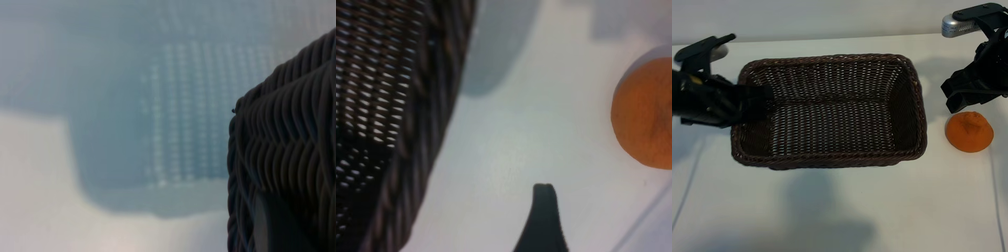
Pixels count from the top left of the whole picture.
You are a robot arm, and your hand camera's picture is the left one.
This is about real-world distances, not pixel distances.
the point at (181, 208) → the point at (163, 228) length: 1.6 centimetres
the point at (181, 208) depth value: 16.8 centimetres
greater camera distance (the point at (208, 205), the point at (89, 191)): The point at (208, 205)
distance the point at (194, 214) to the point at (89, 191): 6.7 centimetres
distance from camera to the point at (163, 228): 16.4 centimetres
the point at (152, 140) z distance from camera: 16.4 centimetres
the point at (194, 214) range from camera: 17.3 centimetres
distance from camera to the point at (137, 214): 15.8 centimetres
